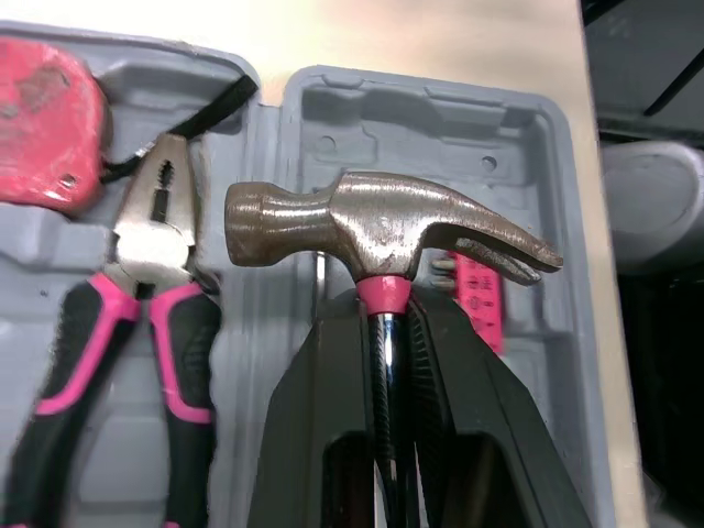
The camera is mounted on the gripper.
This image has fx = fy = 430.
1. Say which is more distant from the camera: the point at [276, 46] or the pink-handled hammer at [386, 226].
the point at [276, 46]
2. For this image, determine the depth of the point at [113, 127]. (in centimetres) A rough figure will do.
16 centimetres
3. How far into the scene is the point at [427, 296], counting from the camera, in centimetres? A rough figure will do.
9 centimetres
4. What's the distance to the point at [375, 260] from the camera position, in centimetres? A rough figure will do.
9 centimetres
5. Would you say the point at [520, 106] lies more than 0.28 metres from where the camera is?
no
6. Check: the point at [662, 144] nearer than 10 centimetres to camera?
no
